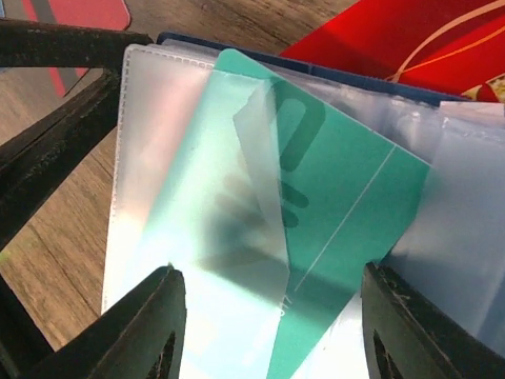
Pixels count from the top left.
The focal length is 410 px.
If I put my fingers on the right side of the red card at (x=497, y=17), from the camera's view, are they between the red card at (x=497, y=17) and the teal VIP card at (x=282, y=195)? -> No
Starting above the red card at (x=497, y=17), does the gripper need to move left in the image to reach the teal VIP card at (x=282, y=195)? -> Yes
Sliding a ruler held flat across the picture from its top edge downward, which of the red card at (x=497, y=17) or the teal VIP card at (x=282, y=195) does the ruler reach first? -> The red card
